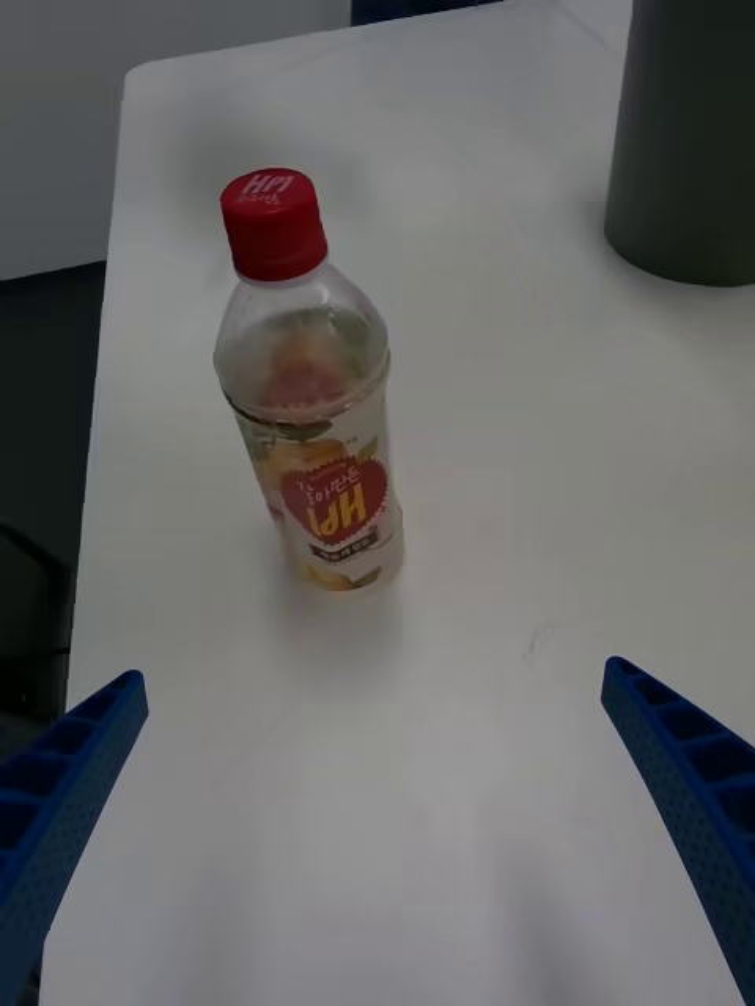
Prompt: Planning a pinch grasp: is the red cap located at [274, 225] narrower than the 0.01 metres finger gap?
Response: no

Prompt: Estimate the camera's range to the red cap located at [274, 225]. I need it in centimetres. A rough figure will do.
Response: I'd estimate 18 centimetres.

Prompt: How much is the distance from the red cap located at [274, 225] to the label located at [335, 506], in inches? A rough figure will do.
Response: 5 inches or so.

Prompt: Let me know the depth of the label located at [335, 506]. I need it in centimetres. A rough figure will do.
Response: Approximately 27 centimetres.

